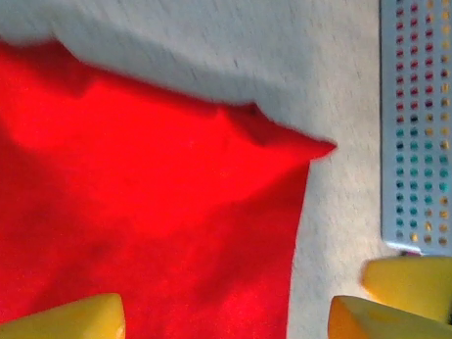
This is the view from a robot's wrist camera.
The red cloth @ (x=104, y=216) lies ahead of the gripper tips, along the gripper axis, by 80 millimetres.
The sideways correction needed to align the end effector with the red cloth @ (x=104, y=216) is 56 millimetres to the left.
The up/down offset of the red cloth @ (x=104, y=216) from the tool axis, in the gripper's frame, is 24 millimetres down.
